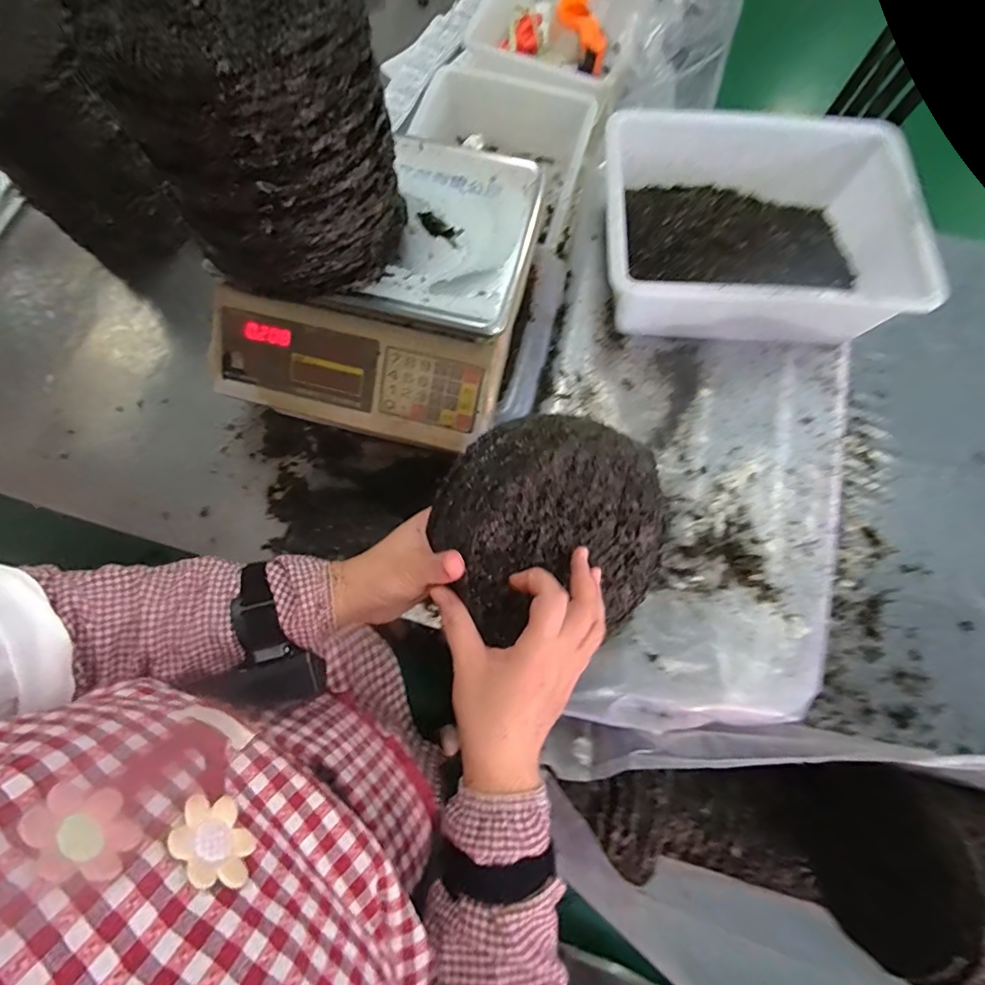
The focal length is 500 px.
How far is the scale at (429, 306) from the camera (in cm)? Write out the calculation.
Edges: (404, 136), (338, 427)
Real size ≈ 34.1 cm
Size in pixels = √((404 − 338)² + (427 − 136)²) = 298 px
Distance = focal length × real size / size in pixels = 500 × 34.1 / 298 = 57.2 cm
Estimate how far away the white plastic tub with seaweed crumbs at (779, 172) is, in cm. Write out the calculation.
Edges: (605, 228), (936, 235)
Real size ≈ 41.4 cm
Size in pixels = √((936 − 605)² + (235 − 228)²) = 331 px
Distance = focal length × real size / size in pixels = 500 × 41.4 / 331 = 62.5 cm
